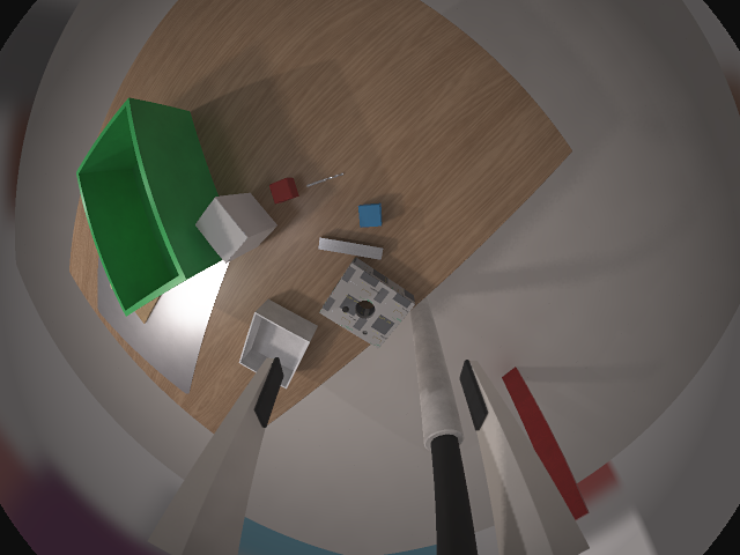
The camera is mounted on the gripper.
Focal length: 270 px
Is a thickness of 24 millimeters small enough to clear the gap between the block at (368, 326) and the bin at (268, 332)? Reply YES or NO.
YES.

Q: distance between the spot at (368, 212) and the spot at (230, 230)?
179 millimeters.

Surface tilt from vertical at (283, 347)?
90°.

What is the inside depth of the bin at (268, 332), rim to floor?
48 millimeters.

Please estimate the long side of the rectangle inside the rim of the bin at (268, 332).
116 millimeters.

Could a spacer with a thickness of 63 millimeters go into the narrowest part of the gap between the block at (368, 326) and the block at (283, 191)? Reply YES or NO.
YES.

